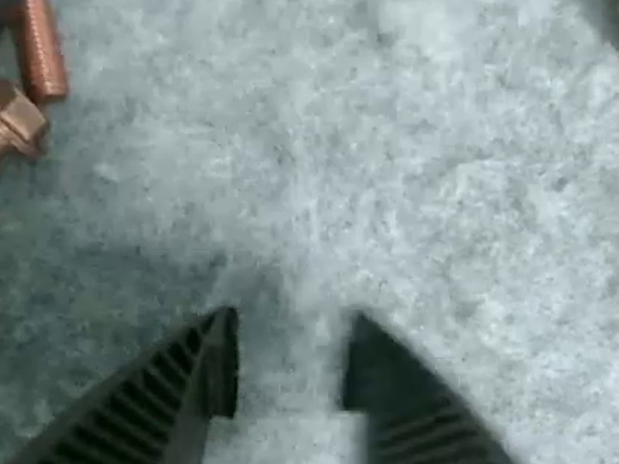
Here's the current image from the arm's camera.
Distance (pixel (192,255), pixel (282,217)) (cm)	2.2
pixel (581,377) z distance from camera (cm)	14.7
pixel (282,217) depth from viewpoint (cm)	14.9
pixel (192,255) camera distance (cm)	14.6
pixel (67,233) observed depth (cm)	14.4
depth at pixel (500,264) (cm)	15.1
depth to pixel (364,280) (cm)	14.8
